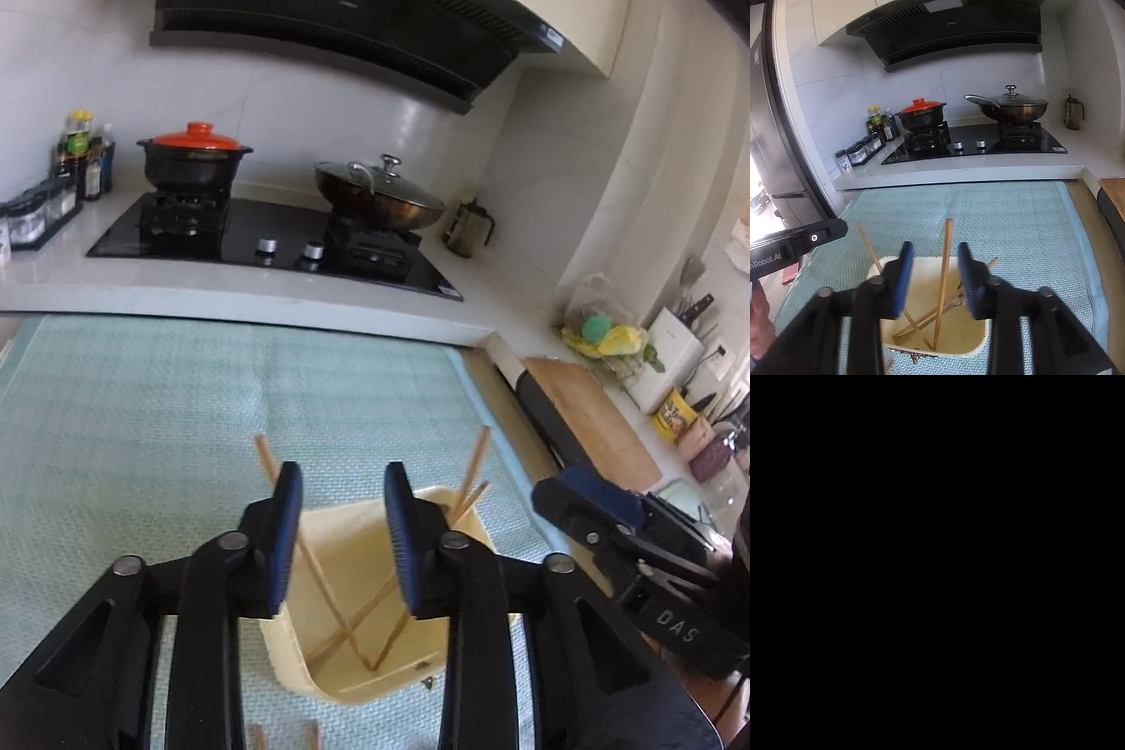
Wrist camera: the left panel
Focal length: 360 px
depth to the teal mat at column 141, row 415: 34.4 cm.
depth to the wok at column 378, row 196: 63.0 cm.
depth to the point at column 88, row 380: 34.2 cm.
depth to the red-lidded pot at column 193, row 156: 50.6 cm.
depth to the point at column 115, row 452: 29.8 cm.
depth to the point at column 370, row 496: 38.4 cm.
